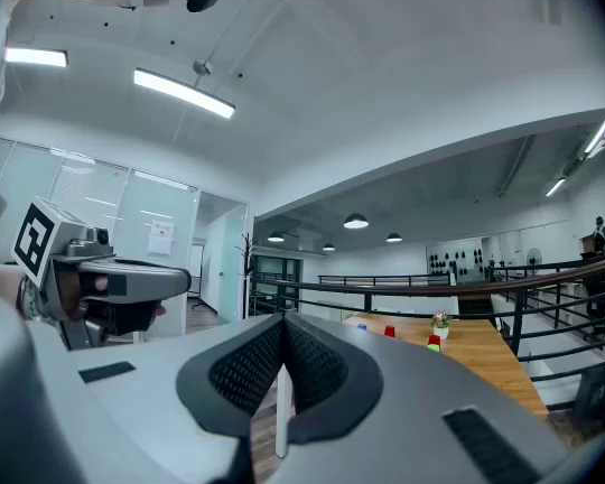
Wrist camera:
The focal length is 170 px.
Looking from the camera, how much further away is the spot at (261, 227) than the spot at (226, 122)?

That's about 3.53 metres.

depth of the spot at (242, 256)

The spot at (242, 256) sits about 2.72 metres away.

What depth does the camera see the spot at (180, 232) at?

Its depth is about 2.09 metres.

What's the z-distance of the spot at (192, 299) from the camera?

Close to 4.24 metres.

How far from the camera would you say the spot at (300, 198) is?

Maybe 2.28 metres.

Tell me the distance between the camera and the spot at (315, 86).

Roughly 1.96 metres from the viewpoint.

